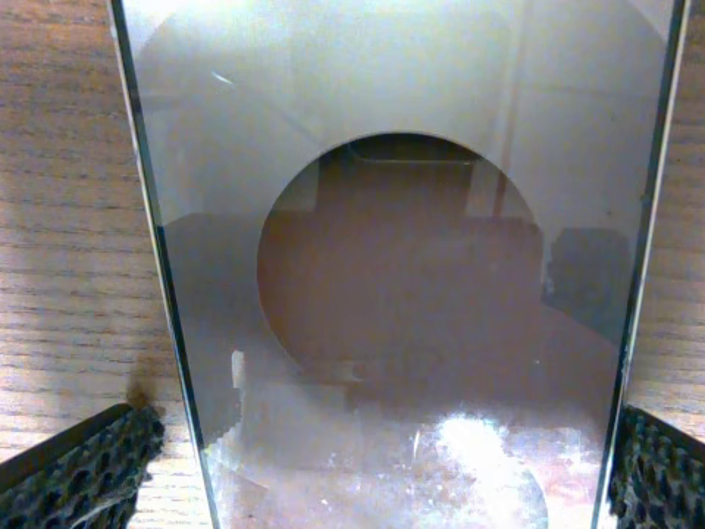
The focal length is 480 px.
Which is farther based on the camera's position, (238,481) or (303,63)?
(238,481)

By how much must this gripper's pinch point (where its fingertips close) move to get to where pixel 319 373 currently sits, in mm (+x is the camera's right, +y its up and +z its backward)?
(-10, 15, 11)

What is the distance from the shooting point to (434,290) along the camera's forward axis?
78 millimetres

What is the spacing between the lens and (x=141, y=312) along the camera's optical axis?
90 millimetres

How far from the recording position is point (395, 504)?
0.303 feet

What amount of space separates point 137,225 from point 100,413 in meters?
0.036

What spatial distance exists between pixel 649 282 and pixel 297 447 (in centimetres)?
7.2

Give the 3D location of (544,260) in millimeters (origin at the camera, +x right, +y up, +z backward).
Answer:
(31, 1, -75)

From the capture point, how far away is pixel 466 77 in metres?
0.067

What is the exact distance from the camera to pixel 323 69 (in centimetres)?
6.7

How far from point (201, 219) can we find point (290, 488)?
54mm

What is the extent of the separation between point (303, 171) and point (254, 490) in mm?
62

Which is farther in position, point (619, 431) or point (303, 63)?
point (619, 431)

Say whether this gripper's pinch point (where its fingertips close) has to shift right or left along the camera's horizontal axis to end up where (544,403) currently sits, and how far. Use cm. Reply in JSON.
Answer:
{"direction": "right", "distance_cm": 3.0}

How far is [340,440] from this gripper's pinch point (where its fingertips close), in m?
0.010

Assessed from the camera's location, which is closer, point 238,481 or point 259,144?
point 259,144

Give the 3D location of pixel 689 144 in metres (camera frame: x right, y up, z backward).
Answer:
(0.056, 0.020, -0.076)

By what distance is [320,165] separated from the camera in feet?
0.236

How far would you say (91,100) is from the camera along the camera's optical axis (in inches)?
3.09

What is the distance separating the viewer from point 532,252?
2.96 inches

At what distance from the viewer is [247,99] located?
0.069 metres

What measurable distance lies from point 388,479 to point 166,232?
0.060 meters

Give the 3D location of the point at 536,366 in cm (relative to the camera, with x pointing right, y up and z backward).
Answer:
(3.2, -1.8, -8.2)

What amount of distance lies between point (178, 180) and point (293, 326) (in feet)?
0.096
